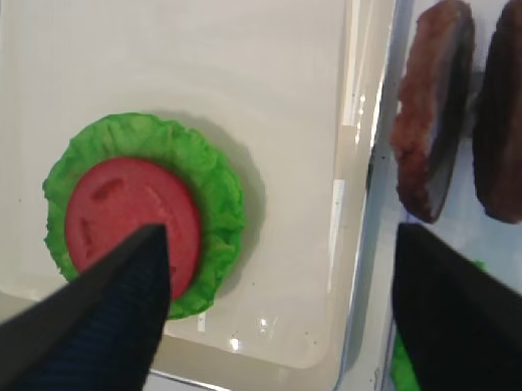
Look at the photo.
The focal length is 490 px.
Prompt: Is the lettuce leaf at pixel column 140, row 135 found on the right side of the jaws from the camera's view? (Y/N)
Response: N.

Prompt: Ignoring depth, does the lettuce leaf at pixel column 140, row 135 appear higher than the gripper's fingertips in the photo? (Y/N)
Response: Y.

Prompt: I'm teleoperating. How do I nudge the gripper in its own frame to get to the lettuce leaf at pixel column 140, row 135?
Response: 7.7 cm to the left, 2.1 cm down and 15.1 cm forward.

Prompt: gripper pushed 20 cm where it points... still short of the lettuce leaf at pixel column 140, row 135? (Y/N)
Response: N.

